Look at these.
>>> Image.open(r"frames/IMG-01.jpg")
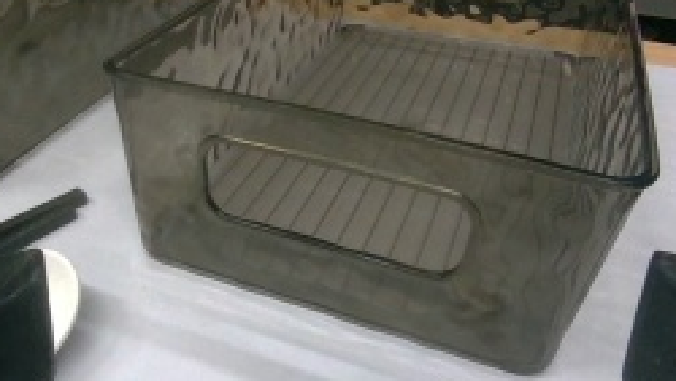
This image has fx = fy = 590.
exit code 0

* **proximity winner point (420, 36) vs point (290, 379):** Point (290, 379).
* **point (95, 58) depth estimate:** 30.3 cm.
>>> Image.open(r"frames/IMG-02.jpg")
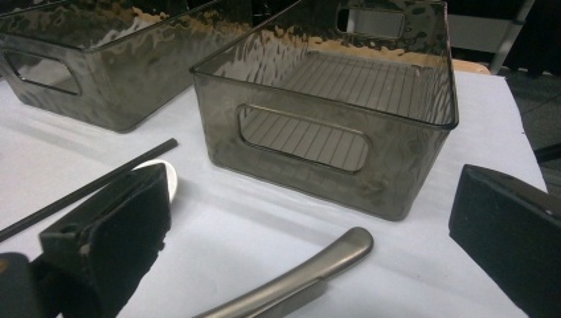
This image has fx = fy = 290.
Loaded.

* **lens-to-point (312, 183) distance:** 19.3 cm.
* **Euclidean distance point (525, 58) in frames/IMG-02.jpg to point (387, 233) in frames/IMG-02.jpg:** 223.8 cm.
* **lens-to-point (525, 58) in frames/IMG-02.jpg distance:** 175.6 cm.
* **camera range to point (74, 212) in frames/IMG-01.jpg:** 23.8 cm.
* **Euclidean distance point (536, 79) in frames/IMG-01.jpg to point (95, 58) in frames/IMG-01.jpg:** 24.8 cm.
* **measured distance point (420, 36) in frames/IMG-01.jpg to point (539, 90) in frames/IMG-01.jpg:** 9.4 cm.
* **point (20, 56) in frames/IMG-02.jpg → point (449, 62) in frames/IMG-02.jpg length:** 36.4 cm.
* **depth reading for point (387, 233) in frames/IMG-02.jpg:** 17.9 cm.
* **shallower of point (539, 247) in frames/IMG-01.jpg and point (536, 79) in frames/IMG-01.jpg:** Point (539, 247) in frames/IMG-01.jpg.
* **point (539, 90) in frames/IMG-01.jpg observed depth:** 34.9 cm.
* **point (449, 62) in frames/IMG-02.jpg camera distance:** 19.0 cm.
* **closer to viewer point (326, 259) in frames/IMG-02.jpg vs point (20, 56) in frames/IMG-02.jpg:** Point (326, 259) in frames/IMG-02.jpg.
